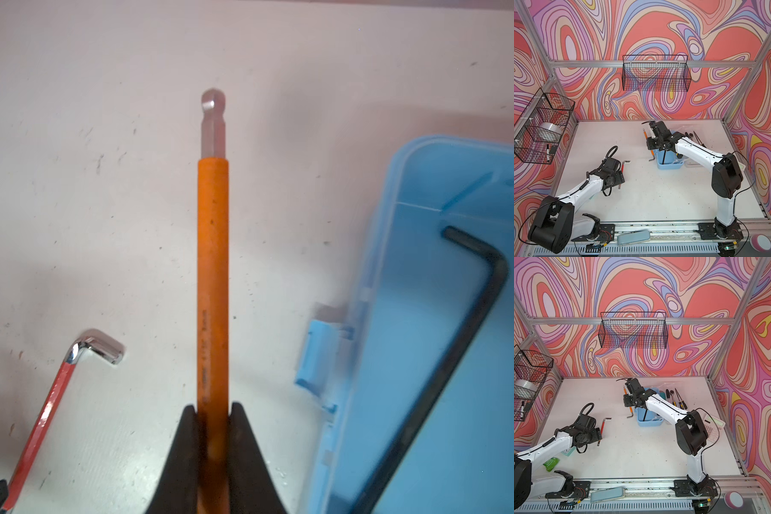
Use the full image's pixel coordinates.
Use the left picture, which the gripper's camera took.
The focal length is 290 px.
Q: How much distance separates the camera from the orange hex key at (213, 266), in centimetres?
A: 8.9
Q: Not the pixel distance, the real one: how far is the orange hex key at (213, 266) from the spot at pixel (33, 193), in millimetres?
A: 323
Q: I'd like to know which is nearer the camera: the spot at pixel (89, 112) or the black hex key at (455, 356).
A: black hex key at (455, 356)
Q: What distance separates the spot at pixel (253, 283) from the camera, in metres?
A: 0.247
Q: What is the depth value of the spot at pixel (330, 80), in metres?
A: 0.279
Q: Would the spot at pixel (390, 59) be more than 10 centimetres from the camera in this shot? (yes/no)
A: yes
